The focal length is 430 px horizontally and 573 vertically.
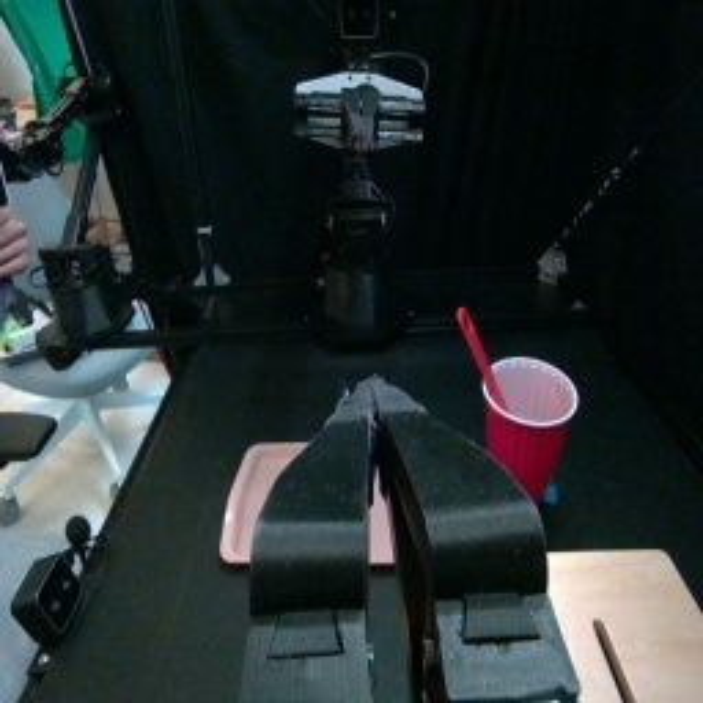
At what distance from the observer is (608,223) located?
765mm

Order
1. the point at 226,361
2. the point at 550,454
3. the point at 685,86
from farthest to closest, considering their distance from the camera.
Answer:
the point at 226,361, the point at 685,86, the point at 550,454

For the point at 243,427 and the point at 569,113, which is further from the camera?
the point at 569,113

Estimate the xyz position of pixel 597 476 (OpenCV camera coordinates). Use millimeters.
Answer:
(317, 119, 551)

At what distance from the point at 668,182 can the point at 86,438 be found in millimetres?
2010

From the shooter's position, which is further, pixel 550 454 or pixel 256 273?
pixel 256 273

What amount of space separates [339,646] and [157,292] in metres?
1.003

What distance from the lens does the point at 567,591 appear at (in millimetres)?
318

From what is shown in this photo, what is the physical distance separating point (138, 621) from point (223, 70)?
741 millimetres

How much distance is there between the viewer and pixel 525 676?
0.211 ft

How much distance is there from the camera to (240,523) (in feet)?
1.692

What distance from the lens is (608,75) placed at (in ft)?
2.489

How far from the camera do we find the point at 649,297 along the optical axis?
2.185 ft

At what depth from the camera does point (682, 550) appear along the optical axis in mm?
465

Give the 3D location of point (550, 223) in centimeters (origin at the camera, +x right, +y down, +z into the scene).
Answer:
(43.0, -20.9, 92.4)

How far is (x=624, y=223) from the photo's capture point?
0.721 m

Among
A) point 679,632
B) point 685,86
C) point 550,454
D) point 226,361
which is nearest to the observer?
point 679,632

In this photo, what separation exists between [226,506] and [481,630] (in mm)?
521

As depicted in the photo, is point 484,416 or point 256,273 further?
point 256,273

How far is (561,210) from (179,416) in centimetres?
81.4

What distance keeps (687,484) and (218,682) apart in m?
0.569

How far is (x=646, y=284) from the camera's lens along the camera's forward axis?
26.41 inches

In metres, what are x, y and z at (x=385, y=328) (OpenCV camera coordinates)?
(0.063, -0.034, 0.785)
